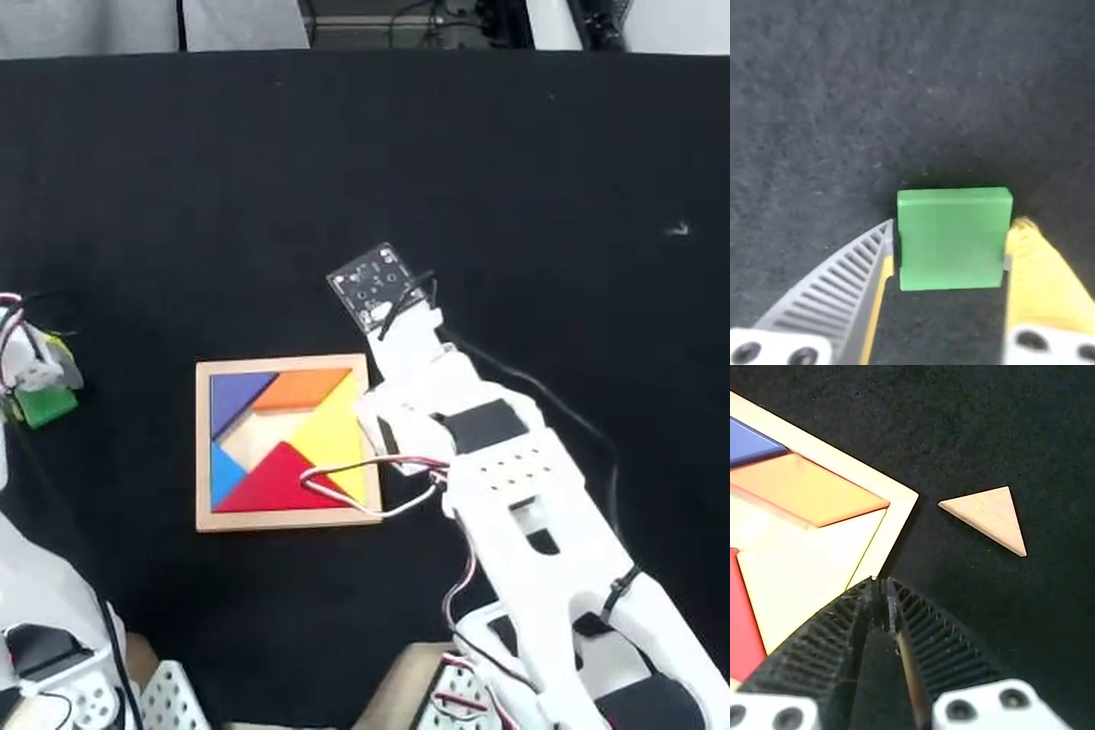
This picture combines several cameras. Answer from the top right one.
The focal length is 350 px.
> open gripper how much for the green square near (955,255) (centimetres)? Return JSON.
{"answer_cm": 3.3}
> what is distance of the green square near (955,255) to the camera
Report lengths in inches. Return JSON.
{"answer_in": 4.4}
